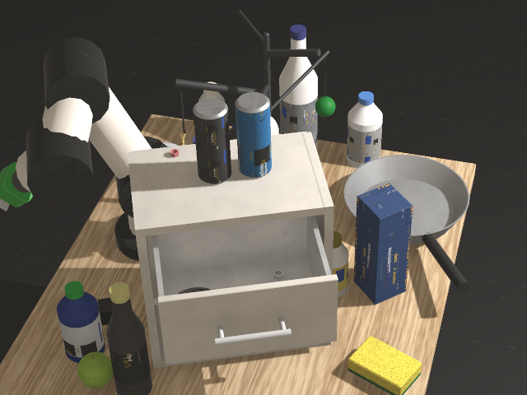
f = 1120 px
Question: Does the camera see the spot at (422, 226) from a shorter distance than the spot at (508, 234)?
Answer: yes

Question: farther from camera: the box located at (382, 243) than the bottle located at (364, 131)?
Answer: no

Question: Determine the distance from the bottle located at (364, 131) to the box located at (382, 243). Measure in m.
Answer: 0.38 metres

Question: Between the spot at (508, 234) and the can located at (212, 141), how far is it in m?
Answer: 1.64 metres

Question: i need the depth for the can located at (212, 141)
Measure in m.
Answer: 1.70 metres

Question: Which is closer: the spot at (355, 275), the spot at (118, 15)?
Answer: the spot at (355, 275)

